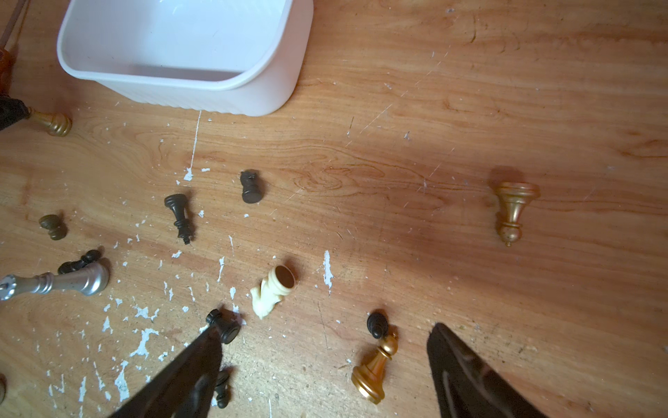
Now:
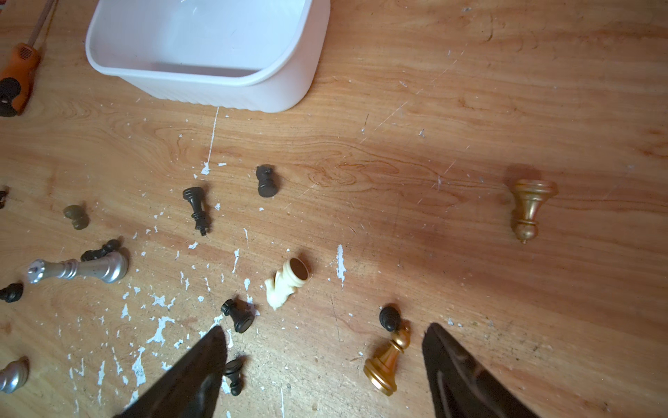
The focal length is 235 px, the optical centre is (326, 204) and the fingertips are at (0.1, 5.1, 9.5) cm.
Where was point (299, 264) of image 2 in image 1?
[285, 271]
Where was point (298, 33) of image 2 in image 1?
[279, 34]
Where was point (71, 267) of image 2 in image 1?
[46, 281]
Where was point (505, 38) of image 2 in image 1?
[488, 40]
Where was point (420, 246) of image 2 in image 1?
[407, 250]
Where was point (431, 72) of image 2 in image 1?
[416, 74]
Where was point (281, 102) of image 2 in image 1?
[265, 105]
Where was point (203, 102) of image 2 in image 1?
[184, 106]
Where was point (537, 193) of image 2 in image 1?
[520, 196]
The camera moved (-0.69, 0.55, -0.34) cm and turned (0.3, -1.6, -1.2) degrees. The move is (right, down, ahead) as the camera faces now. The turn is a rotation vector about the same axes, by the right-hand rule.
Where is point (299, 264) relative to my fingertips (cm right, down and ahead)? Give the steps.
Same point in image 1: (285, 271)
Lens distortion: small
Corrected for the turn = (285, 271) rotated by (-0.3, 1.6, 1.2) degrees = (290, 271)
Shift in x = 290 - 299 = -9 px, too small to triangulate
Depth ≈ 20.1 cm
Right of the camera ≈ -2.3 cm
Down from the camera ≈ 4.8 cm
Offset = (right, down, depth) - fingertips = (-2.3, 4.8, 20.1) - (0.1, 5.1, 9.5) = (-2.4, -0.3, 10.6) cm
Between the fingers? no
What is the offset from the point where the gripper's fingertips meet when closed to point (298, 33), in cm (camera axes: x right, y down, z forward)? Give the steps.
Same point in image 1: (279, 34)
Lens distortion: small
Corrected for the turn = (279, 34) rotated by (-0.3, 1.6, 1.2) degrees = (289, 36)
Shift in x = 289 - 298 = -9 px, too small to triangulate
Depth ≈ 18.1 cm
Right of the camera ≈ -2.2 cm
Down from the camera ≈ -12.3 cm
Offset = (right, down, depth) - fingertips = (-2.2, -12.3, 18.1) - (0.1, 5.1, 9.5) = (-2.3, -17.4, 8.6) cm
Between the fingers? no
